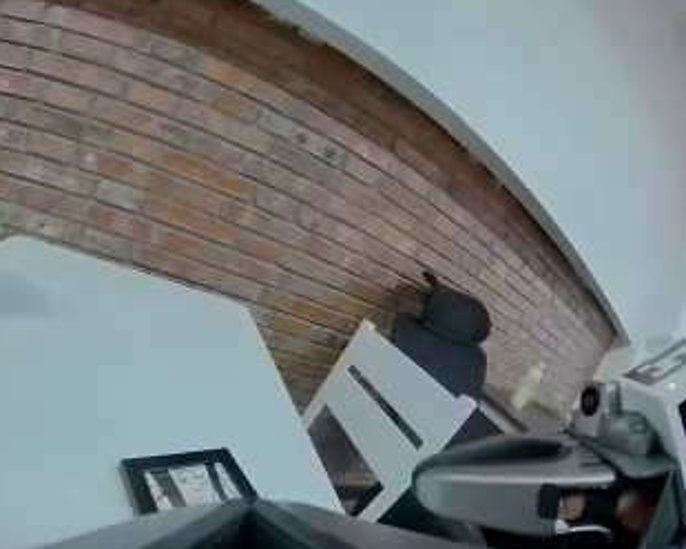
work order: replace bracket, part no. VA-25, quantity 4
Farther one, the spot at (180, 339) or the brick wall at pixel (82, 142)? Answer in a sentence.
Of the spot at (180, 339) and the brick wall at pixel (82, 142), the one farther from the camera is the brick wall at pixel (82, 142).

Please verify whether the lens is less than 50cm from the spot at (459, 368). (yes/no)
No

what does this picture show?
a tilted wide-angle view of a room with a brick wall, a white table, a white chair and some grey equipment in the corner.

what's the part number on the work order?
VA-25

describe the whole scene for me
the view is tilted and shows a room with a brick wall and a smooth pale surface above it. a white table with a black-framed picture is on the left, next to a white chair and a dark padded seat with a headrest. grey and black equipment fills the lower right, with part of a hand visible there.

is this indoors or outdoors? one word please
indoors

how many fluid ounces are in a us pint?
there are 16 us fluid ounces in a us pint.

